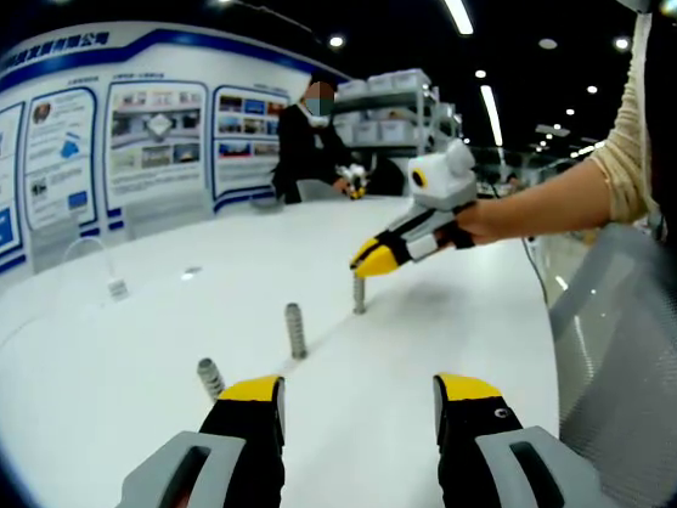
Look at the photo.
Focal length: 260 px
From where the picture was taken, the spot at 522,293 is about 337 mm away.
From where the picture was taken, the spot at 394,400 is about 183 mm away.
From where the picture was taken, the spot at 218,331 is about 278 mm away.
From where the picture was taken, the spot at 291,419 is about 167 mm away.
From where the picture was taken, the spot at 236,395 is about 83 mm away.
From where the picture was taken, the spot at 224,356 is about 236 mm away.
